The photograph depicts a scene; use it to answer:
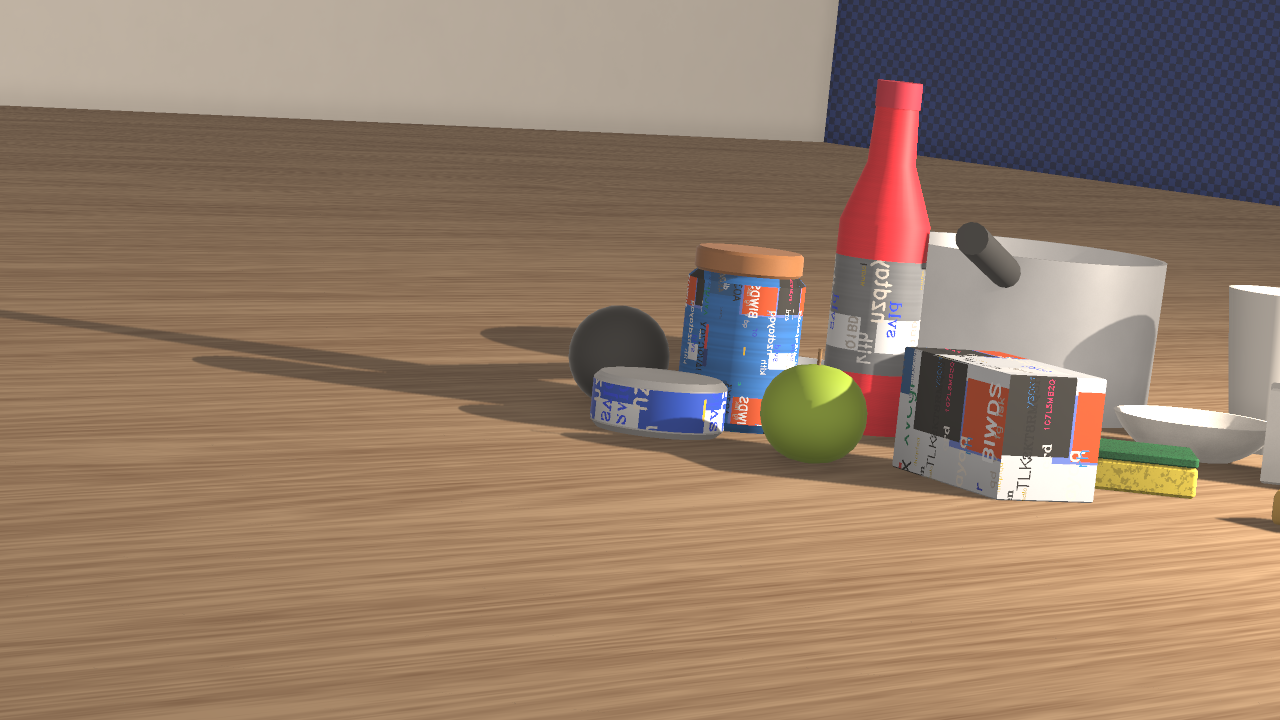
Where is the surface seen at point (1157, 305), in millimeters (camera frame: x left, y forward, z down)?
(-367, 2841, -39)

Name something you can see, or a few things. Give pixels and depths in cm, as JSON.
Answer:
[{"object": "bowl", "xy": [1195, 431], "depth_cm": 263.1}, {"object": "can", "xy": [658, 403], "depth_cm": 248.7}]

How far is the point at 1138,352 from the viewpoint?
111.14 inches

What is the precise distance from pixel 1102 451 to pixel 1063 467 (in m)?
0.09

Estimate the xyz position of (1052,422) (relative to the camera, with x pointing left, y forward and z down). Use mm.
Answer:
(-245, 2374, 37)

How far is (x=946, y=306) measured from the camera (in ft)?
9.18

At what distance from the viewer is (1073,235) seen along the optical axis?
491.5 cm

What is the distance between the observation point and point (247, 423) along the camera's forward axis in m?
2.36

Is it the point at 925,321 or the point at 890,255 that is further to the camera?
the point at 925,321

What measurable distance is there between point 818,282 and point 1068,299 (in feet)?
3.41

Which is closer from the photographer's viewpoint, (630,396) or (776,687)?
(776,687)

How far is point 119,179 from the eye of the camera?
13.803 feet

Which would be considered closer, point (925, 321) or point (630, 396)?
point (630, 396)

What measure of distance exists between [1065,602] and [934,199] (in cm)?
339.5

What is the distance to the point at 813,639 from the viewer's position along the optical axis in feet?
5.96

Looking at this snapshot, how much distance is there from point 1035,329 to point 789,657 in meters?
1.05

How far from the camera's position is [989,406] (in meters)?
2.38

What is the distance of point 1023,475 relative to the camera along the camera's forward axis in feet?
7.78
